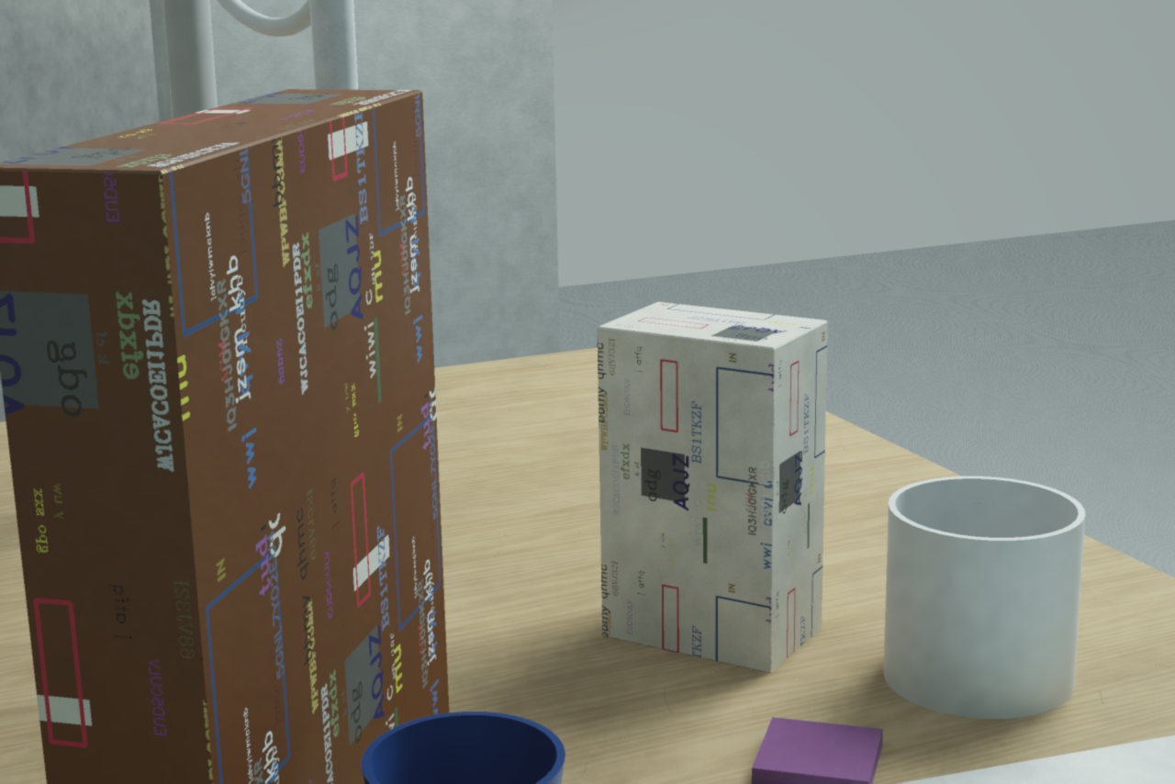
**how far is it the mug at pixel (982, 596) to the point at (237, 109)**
397 mm

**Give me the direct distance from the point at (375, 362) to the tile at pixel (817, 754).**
268 mm

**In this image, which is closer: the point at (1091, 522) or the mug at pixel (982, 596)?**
the mug at pixel (982, 596)

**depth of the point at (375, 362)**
652 mm

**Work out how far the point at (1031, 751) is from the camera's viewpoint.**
774 mm

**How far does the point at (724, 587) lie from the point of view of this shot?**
858 mm

